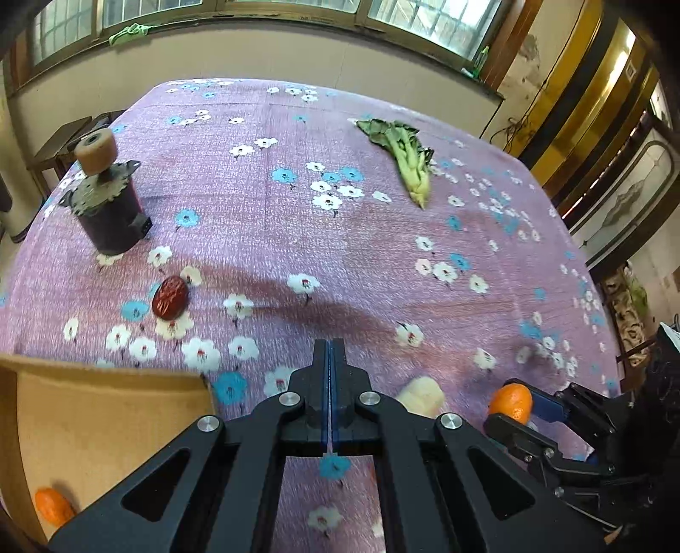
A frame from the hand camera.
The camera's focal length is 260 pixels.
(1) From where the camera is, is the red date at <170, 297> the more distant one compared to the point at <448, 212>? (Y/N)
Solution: N
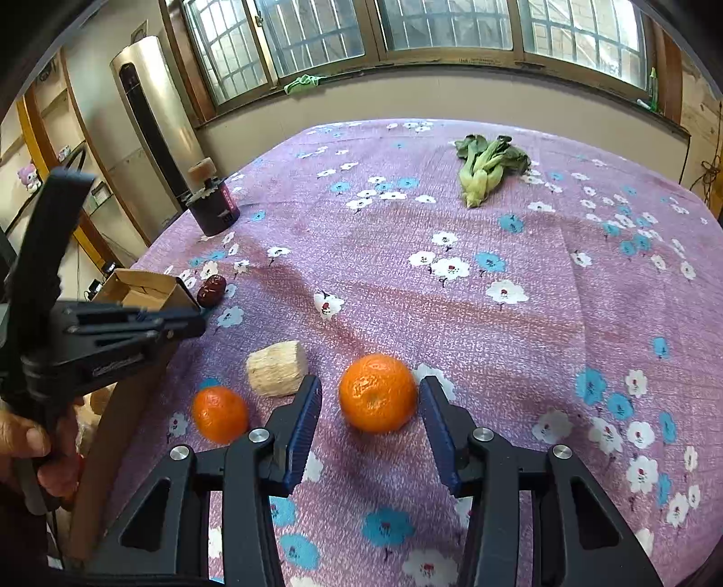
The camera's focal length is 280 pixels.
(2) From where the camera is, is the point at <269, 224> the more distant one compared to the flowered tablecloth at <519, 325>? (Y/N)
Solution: Y
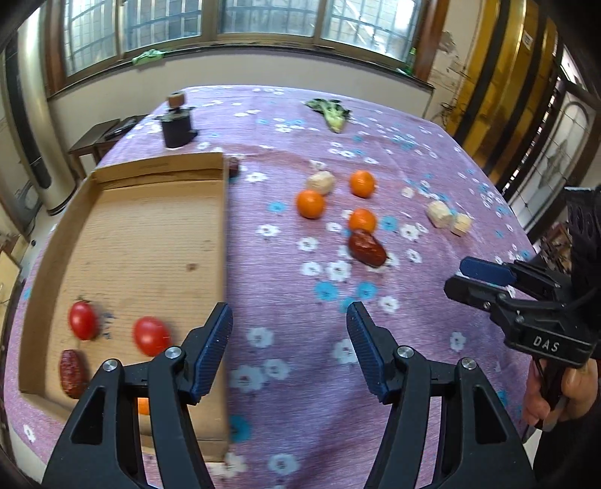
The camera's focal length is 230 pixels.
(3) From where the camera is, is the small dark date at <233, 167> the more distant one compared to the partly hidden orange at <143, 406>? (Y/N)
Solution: Y
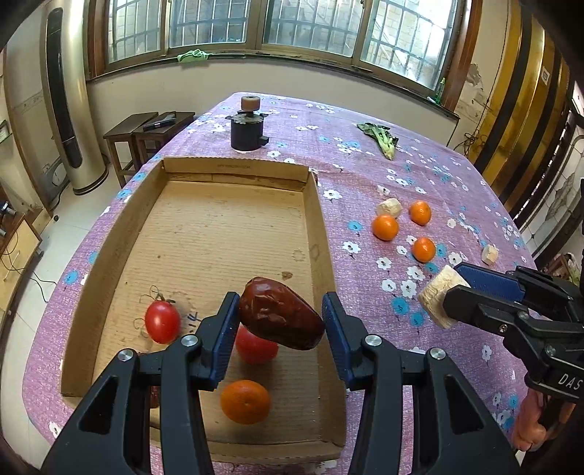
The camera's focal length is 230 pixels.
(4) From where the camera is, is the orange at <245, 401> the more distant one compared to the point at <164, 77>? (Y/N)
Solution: N
